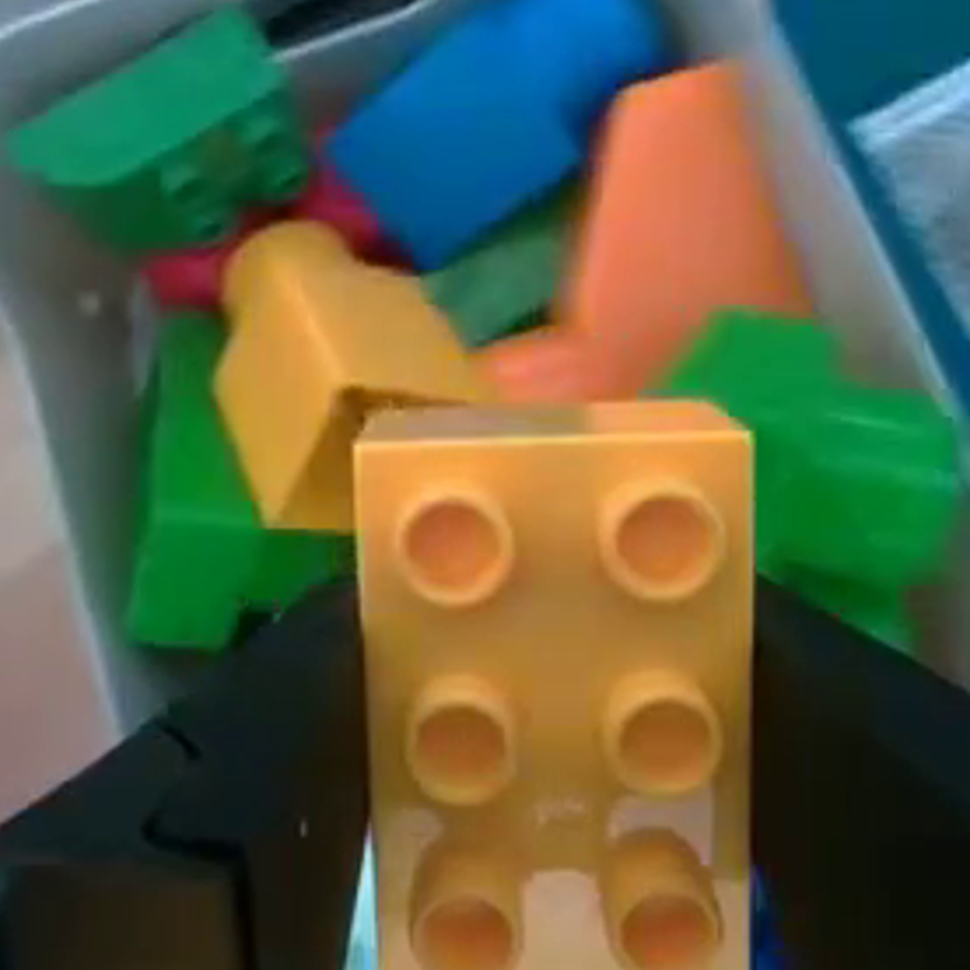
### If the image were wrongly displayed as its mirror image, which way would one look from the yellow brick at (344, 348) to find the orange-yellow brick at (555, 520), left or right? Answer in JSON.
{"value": "left"}

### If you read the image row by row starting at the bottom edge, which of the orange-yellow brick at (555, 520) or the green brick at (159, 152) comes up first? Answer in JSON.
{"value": "the orange-yellow brick"}

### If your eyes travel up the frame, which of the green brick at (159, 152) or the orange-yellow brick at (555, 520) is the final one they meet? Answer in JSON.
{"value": "the green brick"}

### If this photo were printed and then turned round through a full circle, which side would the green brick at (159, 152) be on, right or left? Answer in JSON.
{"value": "left"}

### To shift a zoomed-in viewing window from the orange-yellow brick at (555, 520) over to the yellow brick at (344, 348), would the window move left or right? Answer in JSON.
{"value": "left"}

